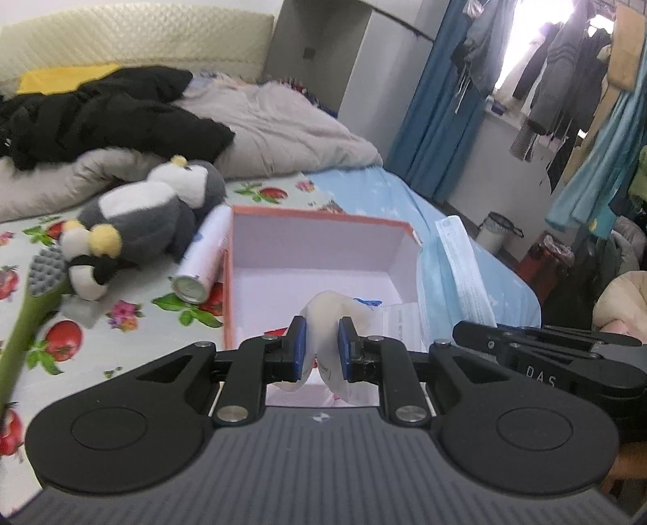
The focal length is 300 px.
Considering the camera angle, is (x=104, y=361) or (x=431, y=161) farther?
(x=431, y=161)

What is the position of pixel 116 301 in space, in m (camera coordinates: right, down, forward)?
(-0.300, 0.069, 0.361)

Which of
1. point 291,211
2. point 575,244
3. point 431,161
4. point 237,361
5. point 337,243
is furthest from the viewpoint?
point 431,161

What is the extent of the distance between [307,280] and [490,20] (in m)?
1.454

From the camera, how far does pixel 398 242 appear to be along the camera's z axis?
0.533m

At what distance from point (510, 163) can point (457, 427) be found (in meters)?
2.365

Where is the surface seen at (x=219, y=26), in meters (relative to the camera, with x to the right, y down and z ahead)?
(-0.630, -1.384, 1.371)

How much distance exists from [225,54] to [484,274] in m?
1.848

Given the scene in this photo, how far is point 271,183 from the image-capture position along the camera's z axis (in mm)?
752

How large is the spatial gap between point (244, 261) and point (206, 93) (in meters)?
0.797

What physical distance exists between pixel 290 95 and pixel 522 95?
119.4 cm

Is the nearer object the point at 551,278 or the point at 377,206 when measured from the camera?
the point at 377,206

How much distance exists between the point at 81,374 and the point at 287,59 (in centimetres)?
216.7

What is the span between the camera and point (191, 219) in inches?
18.73

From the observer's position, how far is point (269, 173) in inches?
29.74

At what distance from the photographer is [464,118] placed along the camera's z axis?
6.273 ft

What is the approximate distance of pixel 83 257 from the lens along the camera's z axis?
31.3 cm

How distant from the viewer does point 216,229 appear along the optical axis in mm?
471

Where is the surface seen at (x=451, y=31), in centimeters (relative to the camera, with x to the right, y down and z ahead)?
(99.1, -173.0, 171.1)

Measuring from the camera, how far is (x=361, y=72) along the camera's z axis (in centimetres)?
173.4

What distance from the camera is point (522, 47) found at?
115.9 cm

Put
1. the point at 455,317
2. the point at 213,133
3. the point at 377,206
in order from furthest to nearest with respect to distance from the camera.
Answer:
the point at 377,206, the point at 213,133, the point at 455,317

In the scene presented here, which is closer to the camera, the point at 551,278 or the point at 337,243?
the point at 337,243
